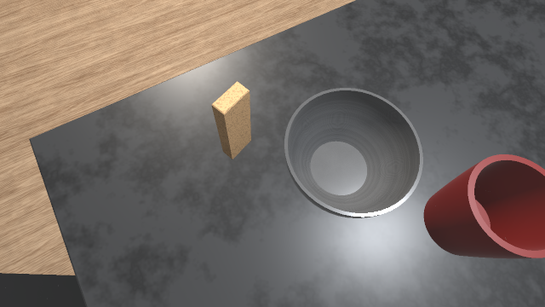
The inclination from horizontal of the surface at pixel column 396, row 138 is 68 deg.
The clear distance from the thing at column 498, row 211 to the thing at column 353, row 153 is 0.026 m.
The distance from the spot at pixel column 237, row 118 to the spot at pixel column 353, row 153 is 0.135 m.
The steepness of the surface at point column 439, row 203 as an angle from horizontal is 84 deg.
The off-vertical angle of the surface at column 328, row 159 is 90 deg.
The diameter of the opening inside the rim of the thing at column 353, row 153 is 0.114 m.
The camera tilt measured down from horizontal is 68 deg.
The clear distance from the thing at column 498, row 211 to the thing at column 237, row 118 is 0.178 m.
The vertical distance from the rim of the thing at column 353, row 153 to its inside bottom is 0.052 m.
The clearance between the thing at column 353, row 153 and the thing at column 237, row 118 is 0.034 m.
